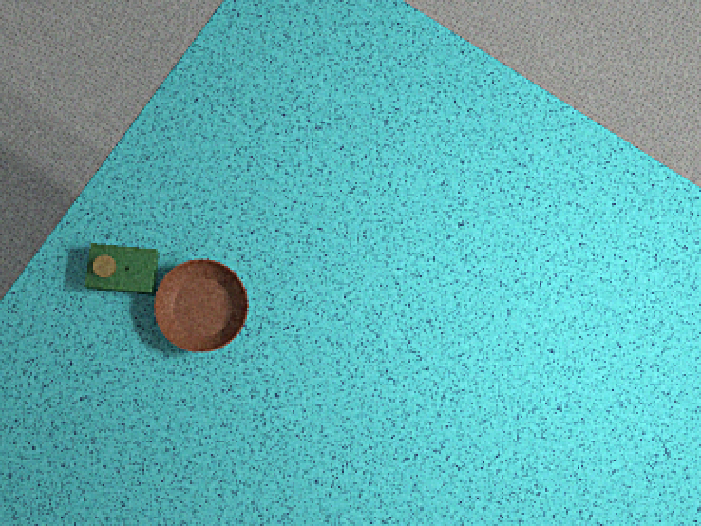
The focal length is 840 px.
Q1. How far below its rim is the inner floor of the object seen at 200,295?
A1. 0.023 meters

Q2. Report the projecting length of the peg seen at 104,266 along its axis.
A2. 0.008 meters

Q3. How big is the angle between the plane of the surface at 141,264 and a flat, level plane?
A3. 0 deg

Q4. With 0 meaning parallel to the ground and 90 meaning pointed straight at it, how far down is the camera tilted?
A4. 79 deg

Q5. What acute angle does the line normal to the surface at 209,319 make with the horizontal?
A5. 90 deg

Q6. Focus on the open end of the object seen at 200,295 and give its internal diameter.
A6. 0.101 meters

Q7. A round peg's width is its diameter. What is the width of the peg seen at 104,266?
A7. 0.025 meters

